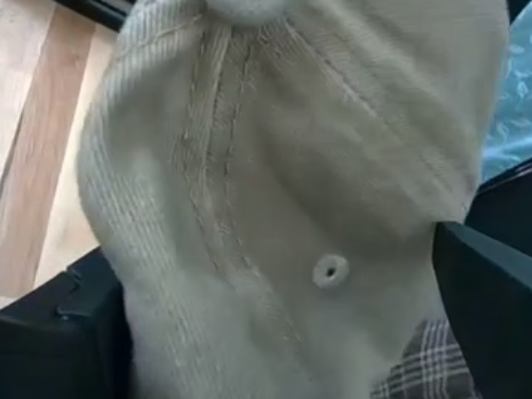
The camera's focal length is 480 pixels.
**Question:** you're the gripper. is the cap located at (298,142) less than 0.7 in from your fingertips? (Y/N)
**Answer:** N.

